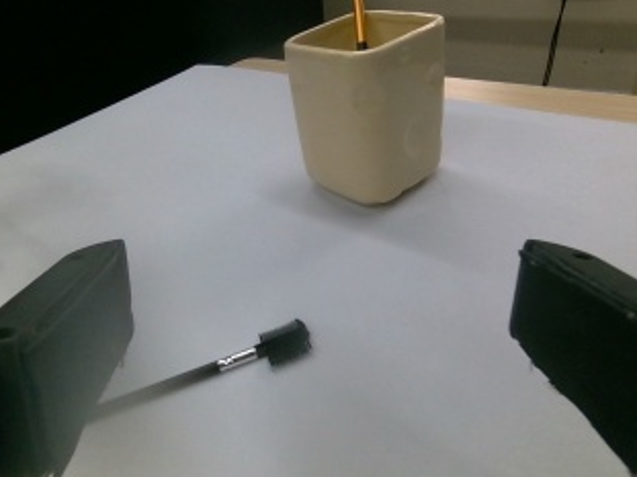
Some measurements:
To grasp the cream square cup, the gripper must open about 0.098 m.
The vector from the black brush @ (283, 344) to the cream square cup @ (365, 93) has a length of 0.149 m.
The distance from the camera to the cream square cup comes out to 0.257 m.
